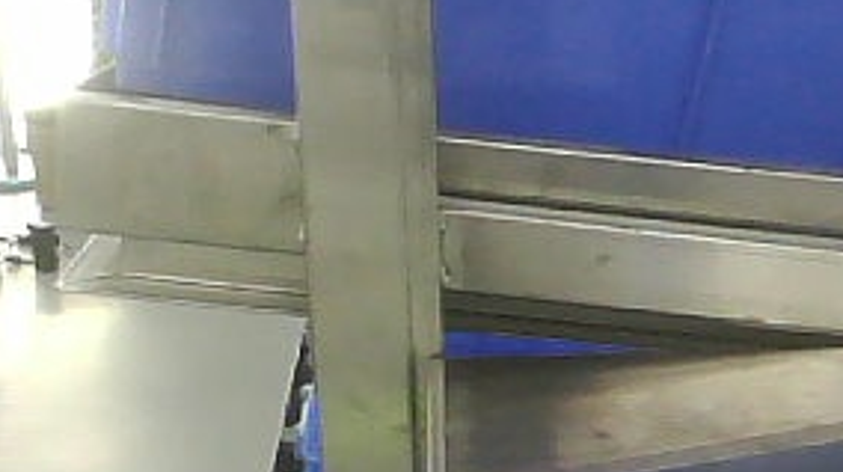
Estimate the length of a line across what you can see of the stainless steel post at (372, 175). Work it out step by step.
Actual span ≈ 6.1 cm
Opposite edges: (303, 179), (433, 172)
Span in the image = √((433 - 303)² + (179 - 172)²) = 130 px
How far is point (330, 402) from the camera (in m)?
0.697
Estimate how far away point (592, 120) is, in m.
0.799
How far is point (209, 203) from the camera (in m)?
0.728
